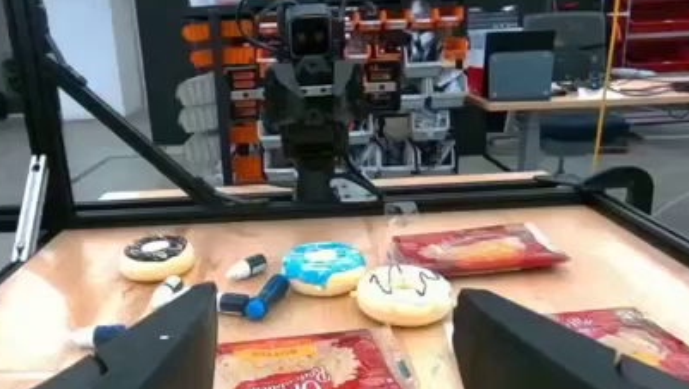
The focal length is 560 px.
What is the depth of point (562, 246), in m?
0.622
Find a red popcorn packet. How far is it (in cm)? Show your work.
Location: (495, 248)
Endpoints: (391, 259), (548, 243)
Size in the image = sqrt((548 - 391)**2 + (259 - 243)**2) = 158 px
True size ~ 17.5 cm
Distance from the camera = focal length * true size / size in the image = 560 * 17.5 / 158 = 62.0 cm
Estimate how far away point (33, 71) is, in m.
0.709
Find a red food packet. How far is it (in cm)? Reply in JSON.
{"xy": [617, 326], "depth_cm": 42.5}
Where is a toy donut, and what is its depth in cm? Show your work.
Location: (160, 257)
Endpoints: (121, 258), (195, 258)
Size in the image = 195 - 121 = 74 px
True size ~ 7.9 cm
Distance from the camera = focal length * true size / size in the image = 560 * 7.9 / 74 = 59.8 cm
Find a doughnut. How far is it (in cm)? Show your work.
Location: (323, 265)
Endpoints: (284, 269), (365, 269)
Size in the image = 365 - 284 = 81 px
True size ~ 7.9 cm
Distance from the camera = focal length * true size / size in the image = 560 * 7.9 / 81 = 54.6 cm
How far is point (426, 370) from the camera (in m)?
0.416
